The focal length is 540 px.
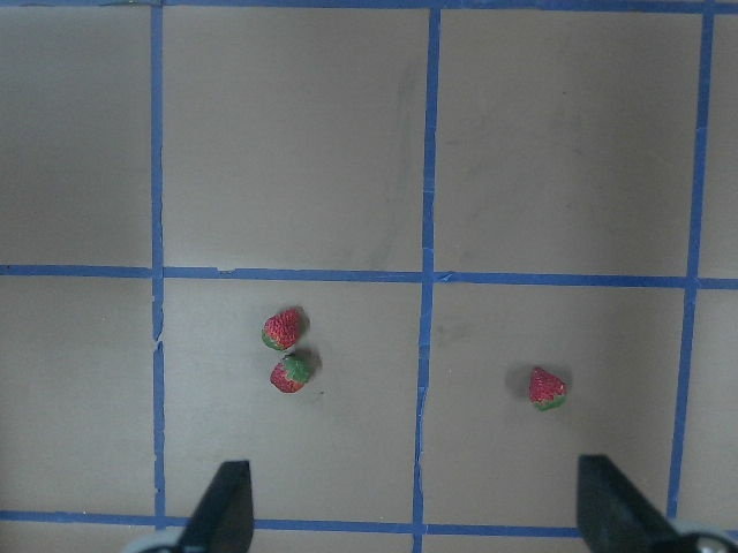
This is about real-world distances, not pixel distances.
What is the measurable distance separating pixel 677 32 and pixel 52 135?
1.812 ft

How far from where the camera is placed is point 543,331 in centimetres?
48.6

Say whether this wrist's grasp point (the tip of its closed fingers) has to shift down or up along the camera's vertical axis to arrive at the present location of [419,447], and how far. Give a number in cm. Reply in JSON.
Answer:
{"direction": "down", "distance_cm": 9.9}

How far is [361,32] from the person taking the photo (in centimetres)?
46.2

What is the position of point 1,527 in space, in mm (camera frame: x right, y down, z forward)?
(-352, 238, 508)

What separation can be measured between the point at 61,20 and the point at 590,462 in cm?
53.5

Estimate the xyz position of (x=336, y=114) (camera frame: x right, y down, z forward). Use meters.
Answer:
(-0.030, -0.144, 0.469)

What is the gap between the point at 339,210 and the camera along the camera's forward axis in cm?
47.7

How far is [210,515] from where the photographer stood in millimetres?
117

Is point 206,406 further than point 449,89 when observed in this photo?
Yes

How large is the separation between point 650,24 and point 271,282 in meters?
0.399

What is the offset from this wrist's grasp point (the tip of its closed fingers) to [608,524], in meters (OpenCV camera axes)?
(0.044, 0.001, -0.033)

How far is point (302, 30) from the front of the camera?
46.2 cm

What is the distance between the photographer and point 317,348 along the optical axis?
1.609 ft

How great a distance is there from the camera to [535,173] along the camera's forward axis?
47.2 cm

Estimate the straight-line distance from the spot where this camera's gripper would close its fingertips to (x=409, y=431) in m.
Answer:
0.347

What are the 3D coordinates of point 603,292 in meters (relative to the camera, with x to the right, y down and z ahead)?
(0.210, 0.012, 0.481)

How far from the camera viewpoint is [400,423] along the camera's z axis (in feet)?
1.626

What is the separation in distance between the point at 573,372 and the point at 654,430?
9.4cm

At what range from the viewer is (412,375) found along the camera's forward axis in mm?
491

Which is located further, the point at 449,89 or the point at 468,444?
the point at 468,444

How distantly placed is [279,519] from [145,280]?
0.255 metres

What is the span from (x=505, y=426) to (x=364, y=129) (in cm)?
29.9

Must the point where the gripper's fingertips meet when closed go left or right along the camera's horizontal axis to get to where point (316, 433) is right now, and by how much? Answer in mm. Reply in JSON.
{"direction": "left", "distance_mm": 62}
